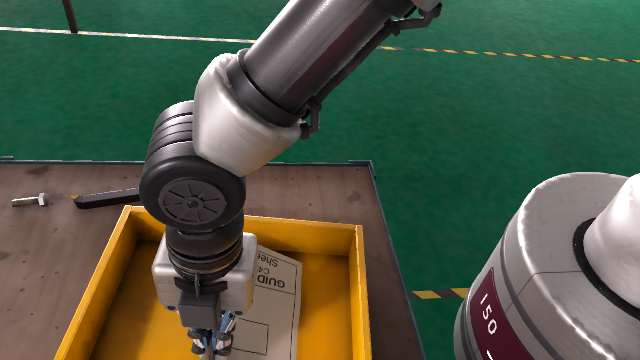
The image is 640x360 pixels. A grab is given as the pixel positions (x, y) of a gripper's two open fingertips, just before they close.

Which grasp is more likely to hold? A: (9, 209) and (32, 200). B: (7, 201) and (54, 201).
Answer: B

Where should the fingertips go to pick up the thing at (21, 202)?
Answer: [[28, 218], [41, 190]]

